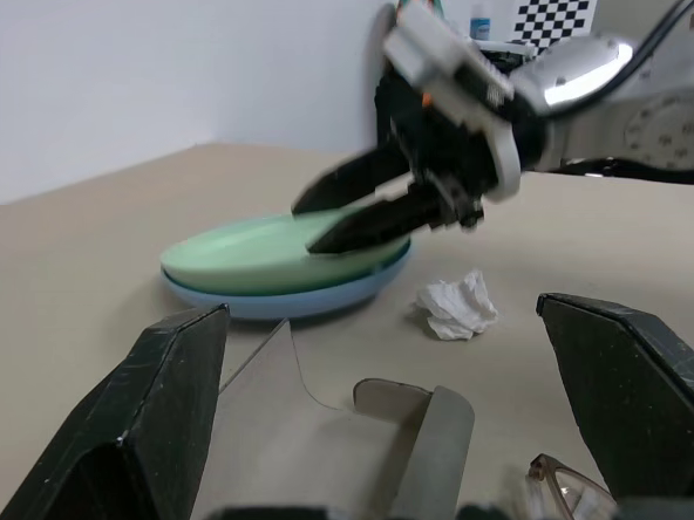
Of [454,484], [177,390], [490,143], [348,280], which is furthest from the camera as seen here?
[348,280]

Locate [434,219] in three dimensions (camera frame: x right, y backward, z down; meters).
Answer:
(0.046, -0.246, -0.021)

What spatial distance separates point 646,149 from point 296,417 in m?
0.227

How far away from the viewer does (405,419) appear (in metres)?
0.215

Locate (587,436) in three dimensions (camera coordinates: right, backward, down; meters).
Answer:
(0.045, -0.085, 0.033)

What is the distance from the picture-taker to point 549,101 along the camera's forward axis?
231mm

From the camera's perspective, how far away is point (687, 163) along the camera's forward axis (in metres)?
0.237

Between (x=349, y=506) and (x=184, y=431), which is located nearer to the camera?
(x=184, y=431)

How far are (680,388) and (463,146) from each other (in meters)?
0.179

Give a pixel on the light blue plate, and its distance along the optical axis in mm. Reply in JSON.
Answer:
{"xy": [303, 302], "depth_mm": 272}

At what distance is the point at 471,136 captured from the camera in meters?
0.222

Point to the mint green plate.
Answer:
[281, 252]

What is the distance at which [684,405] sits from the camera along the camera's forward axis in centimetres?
6.1

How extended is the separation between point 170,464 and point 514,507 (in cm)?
16.7

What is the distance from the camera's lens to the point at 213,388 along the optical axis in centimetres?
8.9

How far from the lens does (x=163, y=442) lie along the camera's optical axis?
0.064m

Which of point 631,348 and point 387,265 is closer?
point 631,348

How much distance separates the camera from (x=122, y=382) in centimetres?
6.3

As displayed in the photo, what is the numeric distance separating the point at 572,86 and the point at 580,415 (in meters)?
0.198
